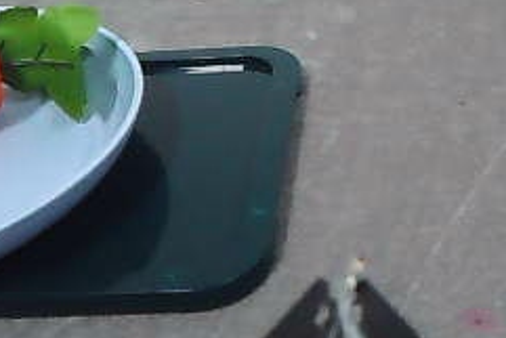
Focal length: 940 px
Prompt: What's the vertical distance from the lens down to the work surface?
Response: Around 213 millimetres.

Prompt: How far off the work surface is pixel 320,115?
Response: Around 0 millimetres.

